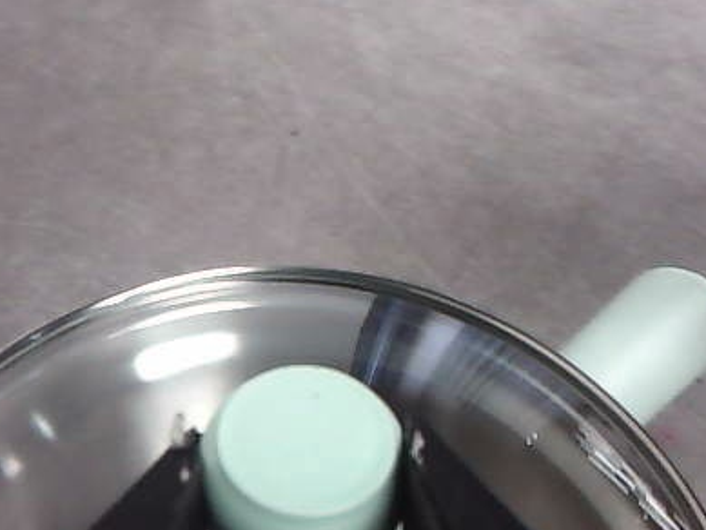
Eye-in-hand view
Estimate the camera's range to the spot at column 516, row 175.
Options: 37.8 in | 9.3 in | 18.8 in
18.8 in

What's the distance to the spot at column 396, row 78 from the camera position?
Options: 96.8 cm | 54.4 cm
54.4 cm

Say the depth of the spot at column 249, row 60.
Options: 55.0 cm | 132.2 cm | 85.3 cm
55.0 cm

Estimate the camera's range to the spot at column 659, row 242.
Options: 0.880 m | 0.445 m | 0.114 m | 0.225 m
0.445 m

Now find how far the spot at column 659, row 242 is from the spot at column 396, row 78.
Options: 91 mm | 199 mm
199 mm

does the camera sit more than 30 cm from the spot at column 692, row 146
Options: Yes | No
Yes

